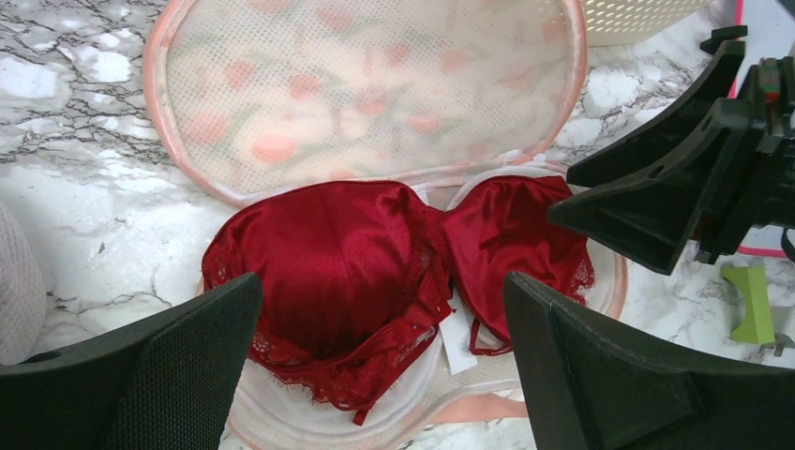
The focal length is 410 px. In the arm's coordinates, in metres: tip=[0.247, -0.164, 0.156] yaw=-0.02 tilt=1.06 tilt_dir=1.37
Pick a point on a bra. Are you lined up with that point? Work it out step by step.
Bra: pixel (357, 255)
Where the gripper would land if it went straight down: (335, 286)
Offset right in the picture ≈ 0.013 m
Offset up in the picture ≈ 0.018 m
Picture right, in the arm's axes = (cos(yaw), sin(yaw)) = (cos(-0.02), sin(-0.02)) = (1.000, -0.020)
Picture up, in the arm's axes = (-sin(yaw), cos(yaw)) = (0.020, 1.000)
Move = offset right × picture right + offset up × picture up = 0.013 × (1.000, -0.020) + 0.018 × (0.020, 1.000) = (0.013, 0.018) m
New position = tip + move = (0.247, -0.164) + (0.013, 0.018) = (0.260, -0.146) m
Distance to move = √(0.013² + 0.018²) = 0.022 m
Lined up (within 0.02 m)? 0.022 ≥ 0.02, so no
